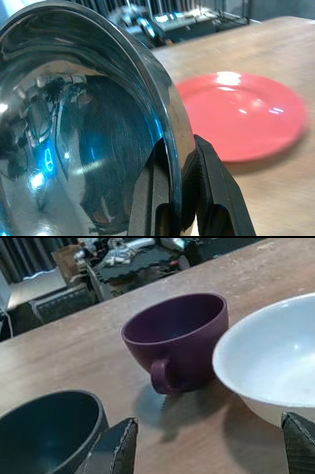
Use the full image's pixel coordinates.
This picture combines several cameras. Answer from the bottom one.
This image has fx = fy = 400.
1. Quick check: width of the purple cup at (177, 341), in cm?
Around 8.2 cm, I'd say.
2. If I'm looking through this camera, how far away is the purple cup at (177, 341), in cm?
That's 31.1 cm.
